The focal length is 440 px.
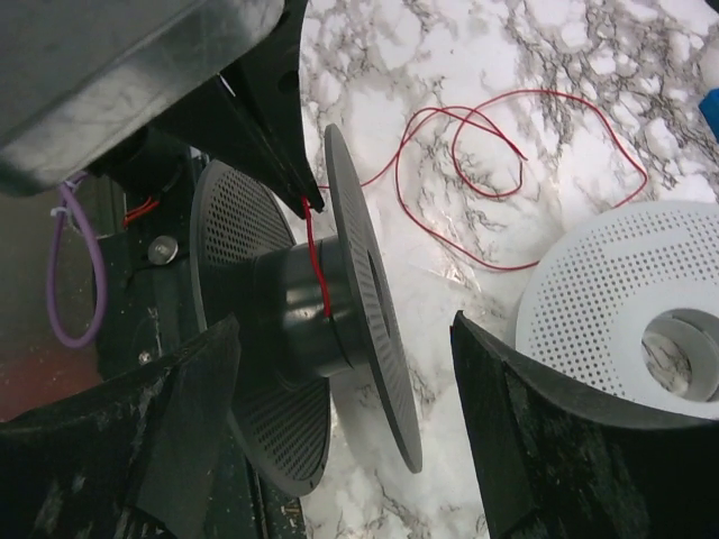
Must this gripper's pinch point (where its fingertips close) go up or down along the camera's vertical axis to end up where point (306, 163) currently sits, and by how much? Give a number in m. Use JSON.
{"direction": "up", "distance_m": 0.061}

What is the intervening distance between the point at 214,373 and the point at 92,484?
55 mm

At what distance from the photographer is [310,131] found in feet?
1.437

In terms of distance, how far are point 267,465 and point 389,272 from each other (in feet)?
0.679

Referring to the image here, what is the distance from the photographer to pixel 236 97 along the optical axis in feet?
0.412

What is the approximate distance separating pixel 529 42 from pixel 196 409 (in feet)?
1.503

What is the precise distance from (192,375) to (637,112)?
0.426m

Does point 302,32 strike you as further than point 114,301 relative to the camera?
Yes

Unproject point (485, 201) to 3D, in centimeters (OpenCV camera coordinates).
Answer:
(10.6, -6.0, 37.9)

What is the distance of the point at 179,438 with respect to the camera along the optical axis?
0.325ft

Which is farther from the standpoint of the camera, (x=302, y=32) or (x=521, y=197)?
(x=302, y=32)

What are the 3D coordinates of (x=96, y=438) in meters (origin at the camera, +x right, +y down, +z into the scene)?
(-0.042, 0.026, 0.069)

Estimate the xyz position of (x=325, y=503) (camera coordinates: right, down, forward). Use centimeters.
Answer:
(-2.7, 17.0, 32.2)

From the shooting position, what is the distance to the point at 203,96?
11.0 cm

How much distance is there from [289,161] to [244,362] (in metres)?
0.099

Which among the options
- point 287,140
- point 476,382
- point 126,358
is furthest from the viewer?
point 126,358

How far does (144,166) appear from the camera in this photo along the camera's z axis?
40.1cm

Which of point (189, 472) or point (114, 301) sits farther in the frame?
point (114, 301)

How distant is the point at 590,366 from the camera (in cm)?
25.9

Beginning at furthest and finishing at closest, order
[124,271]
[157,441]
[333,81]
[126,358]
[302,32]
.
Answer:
[302,32] > [333,81] > [124,271] > [126,358] > [157,441]

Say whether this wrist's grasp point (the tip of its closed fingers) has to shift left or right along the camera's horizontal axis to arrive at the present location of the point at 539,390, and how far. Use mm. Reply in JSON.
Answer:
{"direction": "right", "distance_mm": 40}

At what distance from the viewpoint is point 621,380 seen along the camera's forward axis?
254 millimetres

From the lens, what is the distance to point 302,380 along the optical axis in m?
0.251

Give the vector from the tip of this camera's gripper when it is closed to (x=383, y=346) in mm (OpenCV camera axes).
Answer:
(15, 14, 48)

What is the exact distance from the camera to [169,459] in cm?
9.4

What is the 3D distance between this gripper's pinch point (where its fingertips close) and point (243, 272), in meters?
0.097

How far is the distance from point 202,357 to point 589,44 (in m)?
0.460
